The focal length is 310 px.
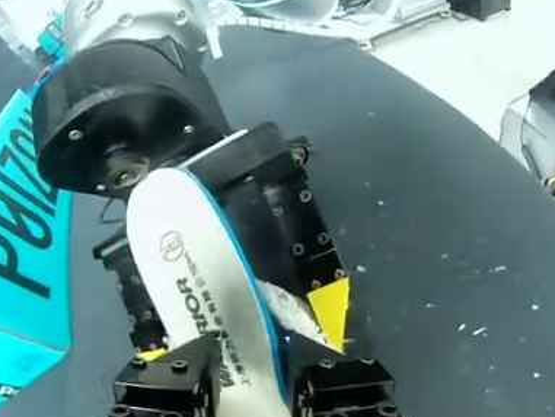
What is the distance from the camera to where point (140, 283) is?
0.488 ft

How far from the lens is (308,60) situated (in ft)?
0.993

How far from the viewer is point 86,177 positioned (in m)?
0.108

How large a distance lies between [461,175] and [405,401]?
0.138 m

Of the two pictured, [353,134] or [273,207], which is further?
[353,134]

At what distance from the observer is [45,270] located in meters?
0.246

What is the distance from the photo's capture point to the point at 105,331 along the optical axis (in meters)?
0.215

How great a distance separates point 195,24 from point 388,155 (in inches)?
6.01

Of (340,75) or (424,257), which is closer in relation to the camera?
(424,257)

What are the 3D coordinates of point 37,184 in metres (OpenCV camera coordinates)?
(-0.295, -0.035, 0.296)

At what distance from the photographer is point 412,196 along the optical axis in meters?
0.180

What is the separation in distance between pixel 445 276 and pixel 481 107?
4.181 ft

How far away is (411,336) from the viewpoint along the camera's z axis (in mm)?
139

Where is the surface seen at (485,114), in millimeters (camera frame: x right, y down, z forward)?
(865, -395, 1018)

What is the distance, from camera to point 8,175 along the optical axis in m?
0.248

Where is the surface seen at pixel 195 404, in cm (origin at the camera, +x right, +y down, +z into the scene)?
(-2.1, 5.3, 6.9)

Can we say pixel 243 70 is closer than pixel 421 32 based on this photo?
Yes

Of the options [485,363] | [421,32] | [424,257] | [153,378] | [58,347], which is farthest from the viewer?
[421,32]

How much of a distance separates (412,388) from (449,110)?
0.633ft

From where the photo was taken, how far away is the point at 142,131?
0.103m

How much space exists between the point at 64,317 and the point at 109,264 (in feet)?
0.520

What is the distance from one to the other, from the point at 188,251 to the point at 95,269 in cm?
20.6

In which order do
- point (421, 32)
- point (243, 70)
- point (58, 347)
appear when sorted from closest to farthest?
point (58, 347) → point (243, 70) → point (421, 32)
